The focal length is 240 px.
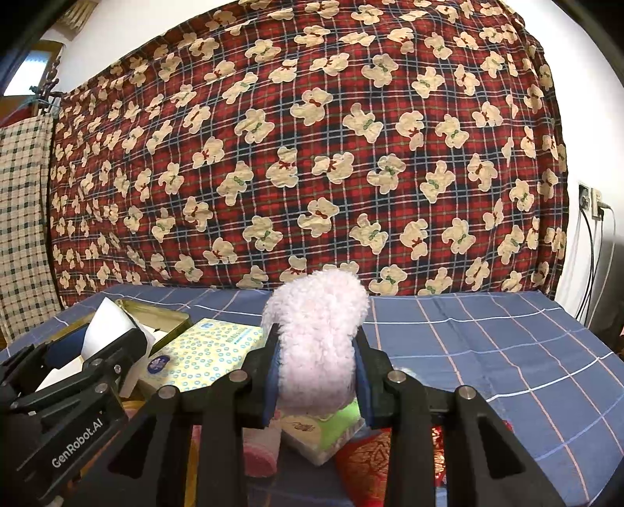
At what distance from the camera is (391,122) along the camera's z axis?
1.181 feet

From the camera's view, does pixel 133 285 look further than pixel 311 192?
Yes

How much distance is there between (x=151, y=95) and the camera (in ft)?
1.24

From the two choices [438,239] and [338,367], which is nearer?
[338,367]

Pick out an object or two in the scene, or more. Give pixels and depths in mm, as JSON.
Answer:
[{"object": "green packet", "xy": [332, 429], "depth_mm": 149}, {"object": "dotted tissue box", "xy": [199, 355], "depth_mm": 195}, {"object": "blue checked counter", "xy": [488, 343], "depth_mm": 266}]

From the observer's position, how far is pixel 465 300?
40.4 cm

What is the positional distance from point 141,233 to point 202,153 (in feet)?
0.83

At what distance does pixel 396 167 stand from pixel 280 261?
283mm

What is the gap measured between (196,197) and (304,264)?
0.26m

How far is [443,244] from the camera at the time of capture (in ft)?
1.38

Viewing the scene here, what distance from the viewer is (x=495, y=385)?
0.19 m

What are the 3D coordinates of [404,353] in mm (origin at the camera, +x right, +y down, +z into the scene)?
(115, 109, 280)

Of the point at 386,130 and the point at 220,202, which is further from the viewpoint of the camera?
the point at 220,202

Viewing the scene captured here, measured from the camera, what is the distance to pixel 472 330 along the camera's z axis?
0.30m

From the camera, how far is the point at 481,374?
0.694ft

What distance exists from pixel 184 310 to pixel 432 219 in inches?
19.73

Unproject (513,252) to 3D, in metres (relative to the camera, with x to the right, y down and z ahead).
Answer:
(0.439, -0.035, 0.395)

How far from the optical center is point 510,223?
1.249 feet
